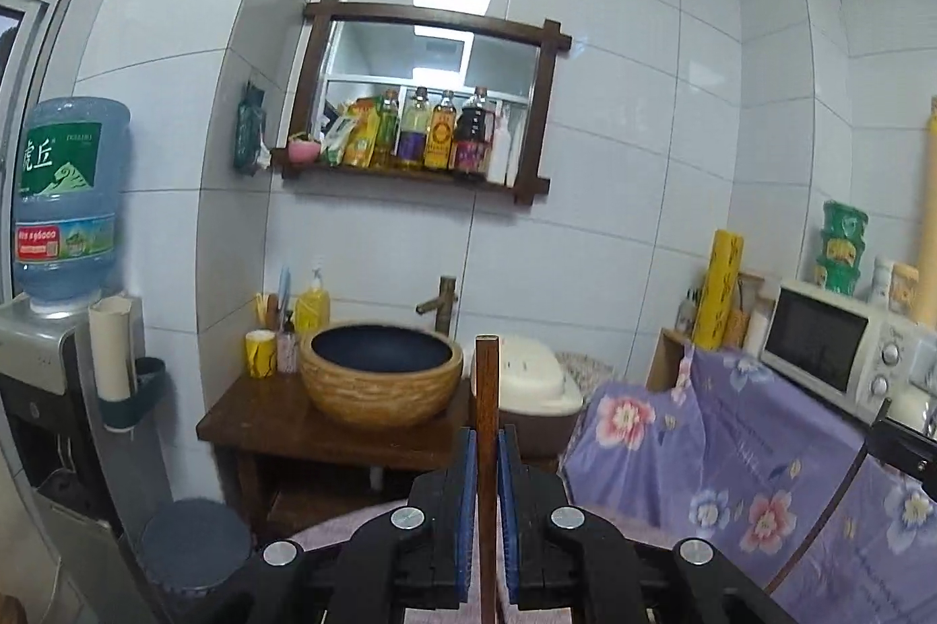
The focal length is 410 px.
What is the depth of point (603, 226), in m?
1.201
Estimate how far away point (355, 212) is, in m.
1.078
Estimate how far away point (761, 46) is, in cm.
95.4
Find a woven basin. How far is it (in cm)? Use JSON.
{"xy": [381, 380], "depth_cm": 77.3}
